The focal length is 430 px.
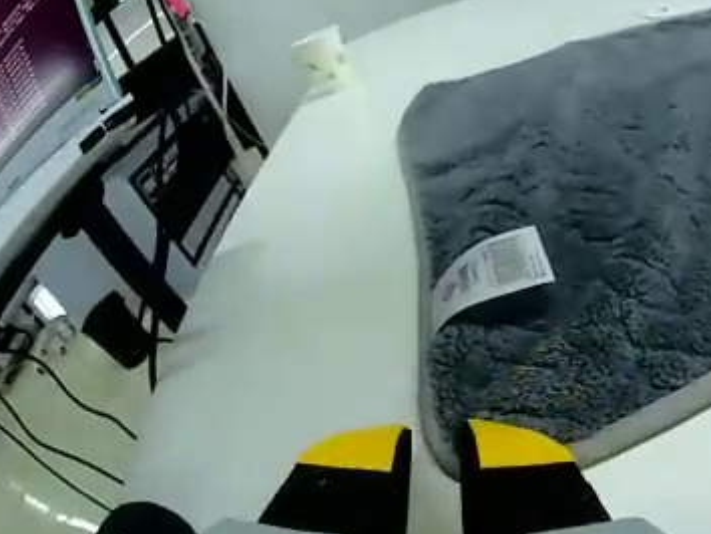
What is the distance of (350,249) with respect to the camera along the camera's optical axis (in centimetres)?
23.7

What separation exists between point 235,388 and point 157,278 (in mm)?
265

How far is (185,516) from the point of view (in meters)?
0.150

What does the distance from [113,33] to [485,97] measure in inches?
144.17

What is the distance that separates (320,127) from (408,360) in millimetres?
347

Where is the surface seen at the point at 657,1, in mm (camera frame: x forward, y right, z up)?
(352, 366, 334)

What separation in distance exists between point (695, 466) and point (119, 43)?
3858 mm

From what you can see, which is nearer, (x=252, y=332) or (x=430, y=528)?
(x=430, y=528)

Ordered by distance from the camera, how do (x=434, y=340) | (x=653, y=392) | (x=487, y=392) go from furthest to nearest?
(x=434, y=340) > (x=487, y=392) > (x=653, y=392)

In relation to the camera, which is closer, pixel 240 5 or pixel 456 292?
pixel 456 292

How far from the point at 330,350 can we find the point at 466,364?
0.070m

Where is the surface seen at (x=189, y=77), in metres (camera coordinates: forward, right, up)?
(2.316, -1.072, 1.135)

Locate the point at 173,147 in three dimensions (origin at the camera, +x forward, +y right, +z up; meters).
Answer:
(2.077, -0.996, 0.611)

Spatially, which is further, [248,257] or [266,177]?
[266,177]

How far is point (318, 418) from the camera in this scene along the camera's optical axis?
0.527ft

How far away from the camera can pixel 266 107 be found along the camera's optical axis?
8.274 feet

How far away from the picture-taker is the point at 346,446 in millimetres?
97

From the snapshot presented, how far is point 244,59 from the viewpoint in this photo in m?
2.317

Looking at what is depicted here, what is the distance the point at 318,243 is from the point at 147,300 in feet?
0.819

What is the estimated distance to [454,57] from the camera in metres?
0.445

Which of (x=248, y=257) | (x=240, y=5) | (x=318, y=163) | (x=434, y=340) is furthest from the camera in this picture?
(x=240, y=5)

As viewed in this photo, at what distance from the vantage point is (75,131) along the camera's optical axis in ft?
0.642

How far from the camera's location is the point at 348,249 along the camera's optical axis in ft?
0.780
